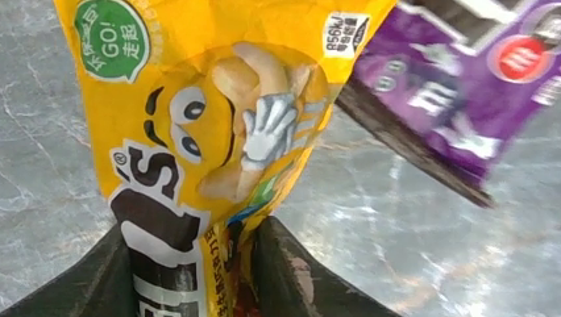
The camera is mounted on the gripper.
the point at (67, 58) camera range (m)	0.14
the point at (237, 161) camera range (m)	0.10
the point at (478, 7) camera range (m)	0.13
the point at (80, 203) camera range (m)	0.16
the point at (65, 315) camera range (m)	0.08
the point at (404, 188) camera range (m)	0.18
